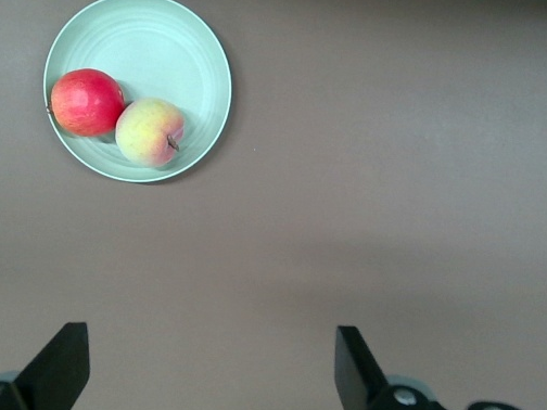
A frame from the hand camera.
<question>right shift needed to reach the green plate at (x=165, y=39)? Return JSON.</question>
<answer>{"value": false}</answer>
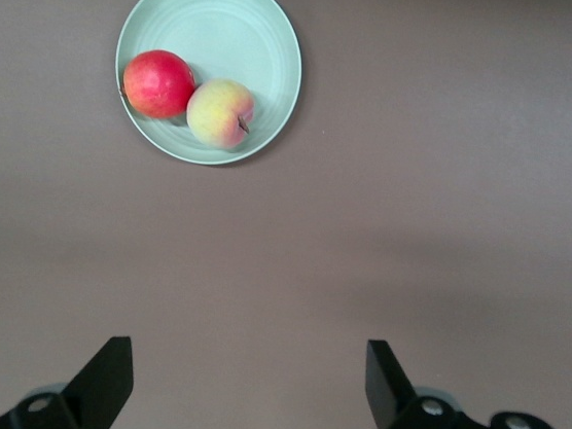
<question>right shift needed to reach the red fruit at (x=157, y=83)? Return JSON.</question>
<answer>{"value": false}</answer>
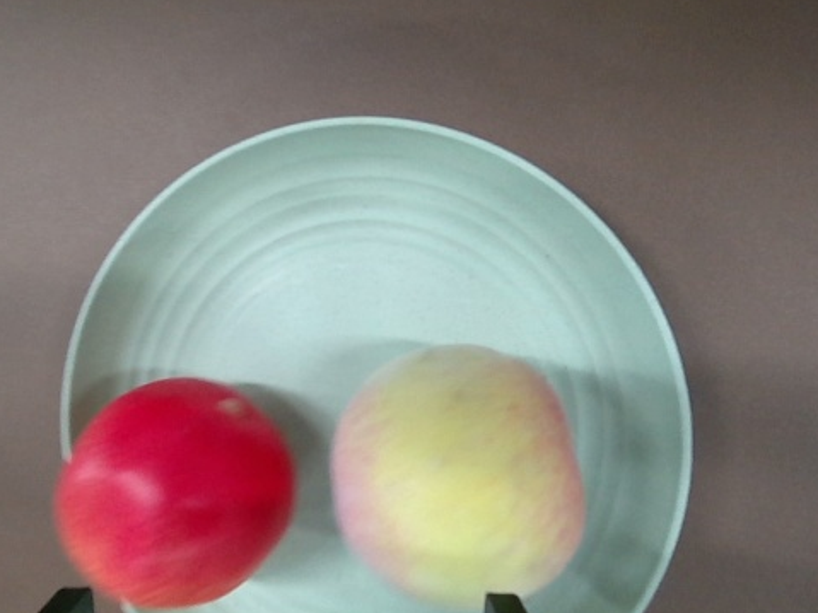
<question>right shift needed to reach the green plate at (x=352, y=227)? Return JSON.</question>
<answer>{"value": true}</answer>
